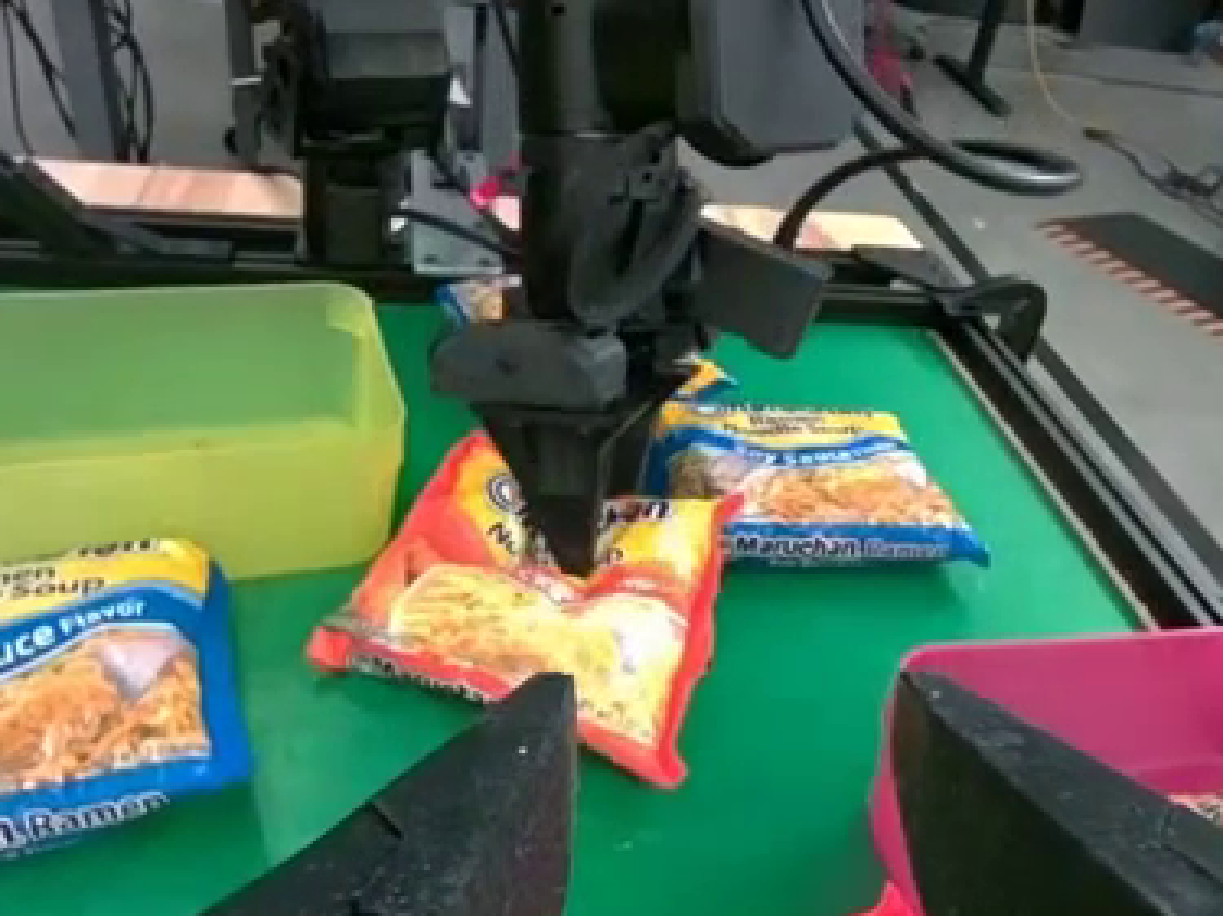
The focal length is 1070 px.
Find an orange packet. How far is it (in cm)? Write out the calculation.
Position in the image: (464, 617)
Edge pixels: (376, 558), (710, 648)
Apparent size = √((710 − 376)² + (648 − 558)²) = 346 px
True size ≈ 12.7 cm
Depth = focal length × true size ÷ apparent size = 1070 × 12.7 ÷ 346 = 39.3 cm
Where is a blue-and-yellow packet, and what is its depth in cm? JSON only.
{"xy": [843, 503], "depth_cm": 45.9}
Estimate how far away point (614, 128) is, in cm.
33.8
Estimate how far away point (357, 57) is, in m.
0.51
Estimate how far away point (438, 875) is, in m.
0.07
